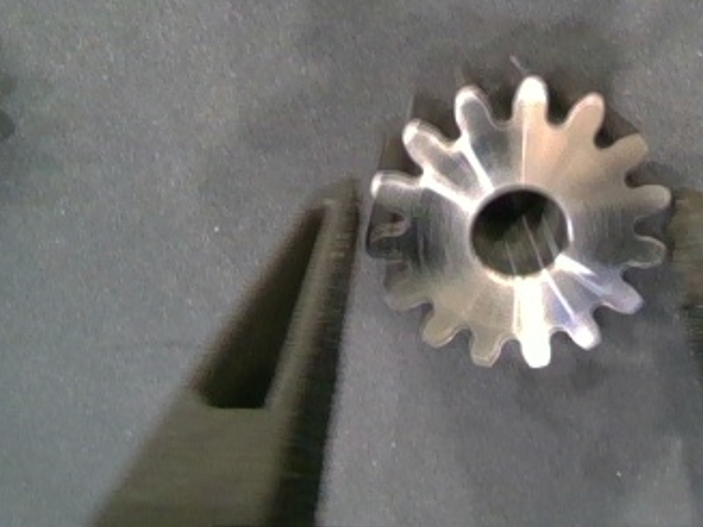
Along the viewing direction, how far away is the larger gear at pixel (519, 231)? Answer in mm.
Answer: 129
Would the surface at (579, 5) be farther from the viewpoint than the surface at (198, 500)?
Answer: Yes
Does the surface at (194, 74) sit beyond the 290 mm mark from the camera?
Answer: No
Would you say the surface at (67, 297) or the surface at (250, 26) is farther from the camera?
Answer: surface at (67, 297)
How far is the surface at (192, 104) from where the picture was taken? Answer in mm.
Answer: 141
the surface at (661, 328) further than 100 mm from cam
Answer: Yes
Estimate the real-world distance between the larger gear at pixel (519, 231) and the surface at (198, 500). Answer in mm.
Answer: 79
